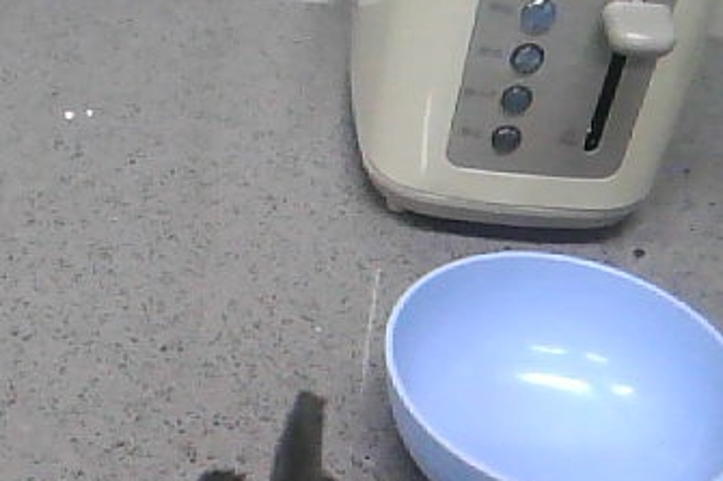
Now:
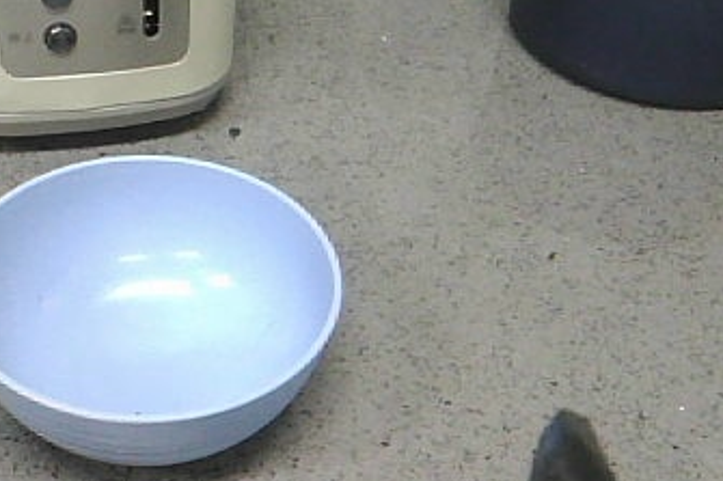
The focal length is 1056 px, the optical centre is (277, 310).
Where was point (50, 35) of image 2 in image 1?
[498, 135]
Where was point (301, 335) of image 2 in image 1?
[706, 461]
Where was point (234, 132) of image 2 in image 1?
[638, 253]
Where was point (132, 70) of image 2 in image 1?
[562, 178]
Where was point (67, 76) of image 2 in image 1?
[501, 173]
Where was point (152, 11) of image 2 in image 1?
[596, 129]
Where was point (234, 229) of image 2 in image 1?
[642, 343]
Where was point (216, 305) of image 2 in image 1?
[608, 410]
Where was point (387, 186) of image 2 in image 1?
out of view
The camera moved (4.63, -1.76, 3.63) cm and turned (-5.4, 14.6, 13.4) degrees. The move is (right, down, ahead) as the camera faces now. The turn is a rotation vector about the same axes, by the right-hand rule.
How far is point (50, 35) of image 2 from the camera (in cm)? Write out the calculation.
Match in image 1: (498, 135)
Lens distortion: small
Corrected for the turn = (498, 135) rotated by (5.4, -14.6, -13.4) degrees = (171, 19)
Parallax in x = 171 - 50 = 121 px
Pixels from centre = 171 - 277 = -106 px
Depth = (focal length * move right - pixels from centre * move ahead) / parallax = (1056 * 4.63 - (-106) * 3.63) / 121 = (4889.28 - (-384.78)) / 121 = 5274.06 / 121 = 43.6 cm
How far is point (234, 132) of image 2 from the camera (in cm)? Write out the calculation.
Match in image 1: (638, 253)
Lens distortion: small
Corrected for the turn = (638, 253) rotated by (5.4, -14.6, -13.4) degrees = (327, 109)
Parallax in x = 327 - 234 = 93 px
Pixels from centre = 327 - 277 = 50 px
Depth = (focal length * move right - pixels from centre * move ahead) / parallax = (1056 * 4.63 - 50 * 3.63) / 93 = (4889.28 - 181.5) / 93 = 4707.78 / 93 = 50.6 cm
